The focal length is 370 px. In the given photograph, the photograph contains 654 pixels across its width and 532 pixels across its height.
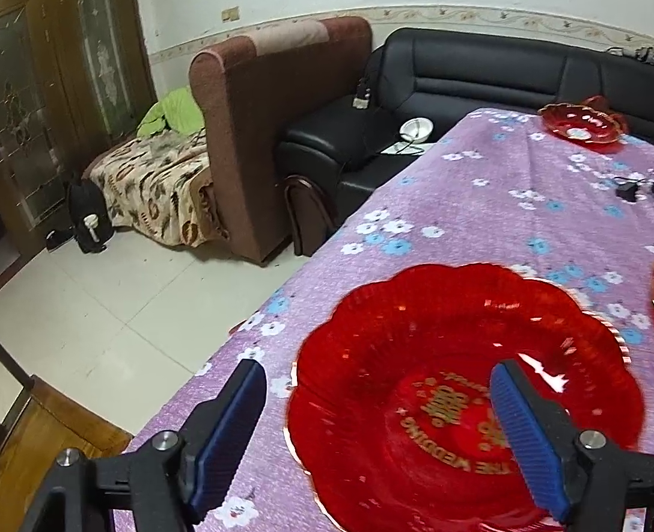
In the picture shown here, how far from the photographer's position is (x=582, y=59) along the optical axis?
1.04 m

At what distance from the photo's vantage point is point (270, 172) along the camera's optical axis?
1.42 metres

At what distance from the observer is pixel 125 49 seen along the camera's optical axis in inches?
92.10

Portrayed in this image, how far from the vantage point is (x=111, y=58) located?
2.27m

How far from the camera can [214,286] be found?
5.147 feet

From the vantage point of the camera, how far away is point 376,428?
21.3 cm

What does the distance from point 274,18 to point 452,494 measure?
2408 mm

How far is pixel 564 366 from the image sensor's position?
20.8 centimetres

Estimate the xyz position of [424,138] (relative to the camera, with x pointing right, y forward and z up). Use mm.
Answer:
(389, 1423, 529)

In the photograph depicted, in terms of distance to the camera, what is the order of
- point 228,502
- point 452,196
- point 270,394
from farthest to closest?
1. point 452,196
2. point 270,394
3. point 228,502

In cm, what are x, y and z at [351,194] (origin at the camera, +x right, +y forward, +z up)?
(8.4, 126.9, 24.7)

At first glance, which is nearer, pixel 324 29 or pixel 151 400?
pixel 151 400

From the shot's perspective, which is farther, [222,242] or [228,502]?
[222,242]

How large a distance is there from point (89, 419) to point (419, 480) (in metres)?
0.62

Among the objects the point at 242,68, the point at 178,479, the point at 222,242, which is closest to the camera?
the point at 178,479

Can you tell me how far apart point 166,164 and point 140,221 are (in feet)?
1.31

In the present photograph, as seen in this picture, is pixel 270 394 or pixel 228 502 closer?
pixel 228 502

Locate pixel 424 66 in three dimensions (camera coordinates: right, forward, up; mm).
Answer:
(396, 1400, 870)

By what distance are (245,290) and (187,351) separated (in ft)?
1.17

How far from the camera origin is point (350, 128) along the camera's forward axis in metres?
1.34

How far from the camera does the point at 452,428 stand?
20.4 centimetres

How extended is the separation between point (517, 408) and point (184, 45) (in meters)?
3.12

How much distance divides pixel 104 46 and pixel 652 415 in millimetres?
3412
